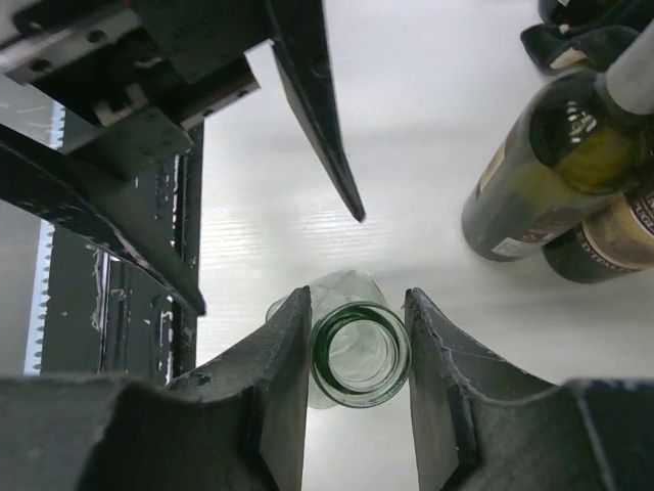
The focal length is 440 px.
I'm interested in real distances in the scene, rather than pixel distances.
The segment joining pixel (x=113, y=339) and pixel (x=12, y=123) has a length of 25 centimetres.
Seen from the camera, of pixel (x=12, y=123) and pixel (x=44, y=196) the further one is pixel (x=12, y=123).
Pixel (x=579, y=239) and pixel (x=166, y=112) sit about 29 centimetres from each other.
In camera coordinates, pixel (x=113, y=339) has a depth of 41 centimetres.
